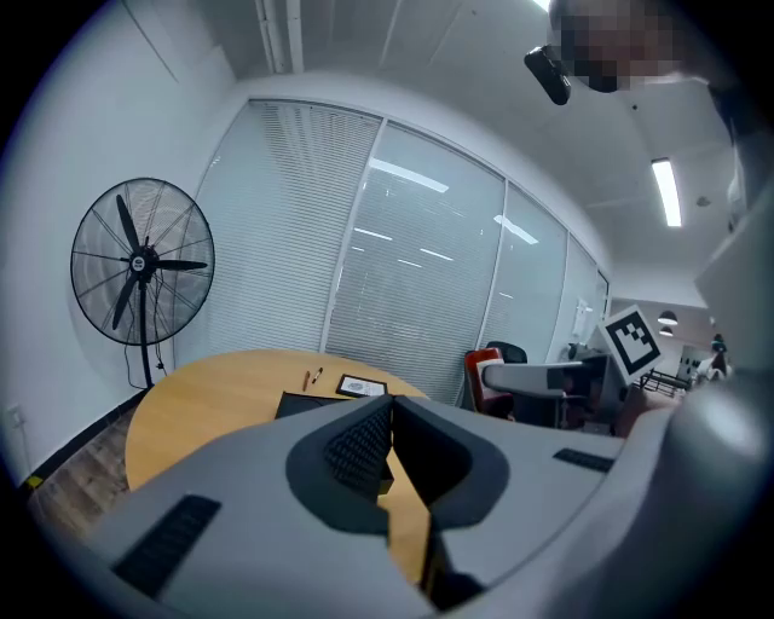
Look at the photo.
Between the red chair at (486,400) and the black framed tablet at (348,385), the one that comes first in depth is the red chair.
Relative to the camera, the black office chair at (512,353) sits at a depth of 1102 millimetres.
